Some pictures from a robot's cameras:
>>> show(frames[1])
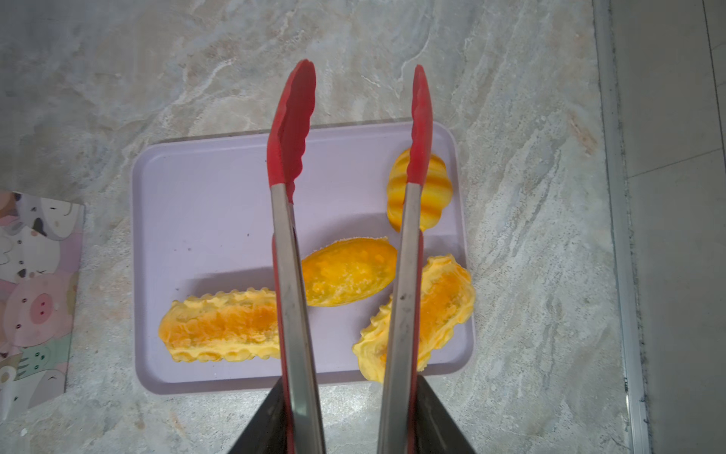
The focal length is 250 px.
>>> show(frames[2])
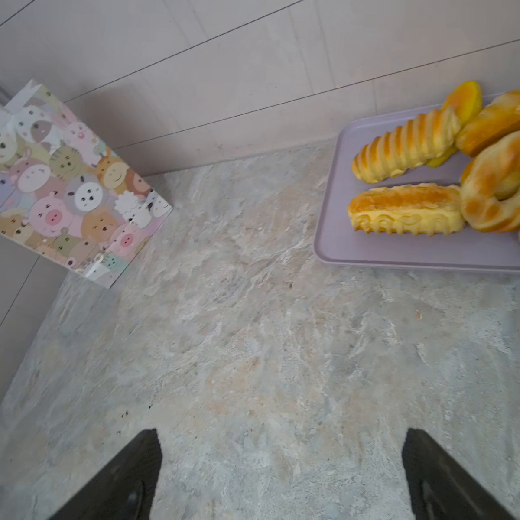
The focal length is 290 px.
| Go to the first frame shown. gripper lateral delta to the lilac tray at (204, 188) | Left by 16.9 centimetres. |
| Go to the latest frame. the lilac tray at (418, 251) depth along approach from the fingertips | 29.5 centimetres. |
